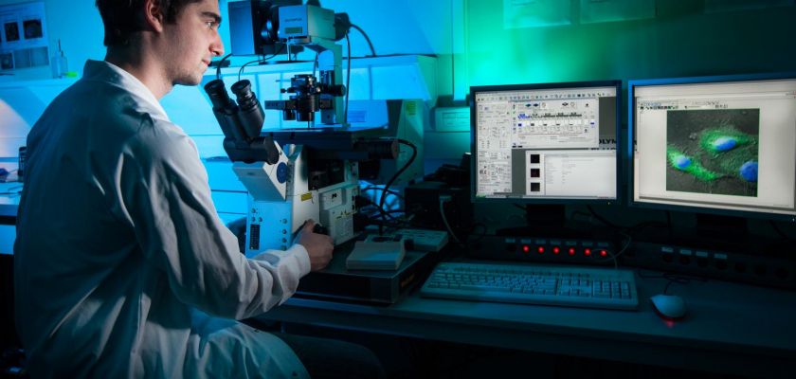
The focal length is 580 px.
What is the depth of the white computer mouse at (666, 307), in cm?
124.1
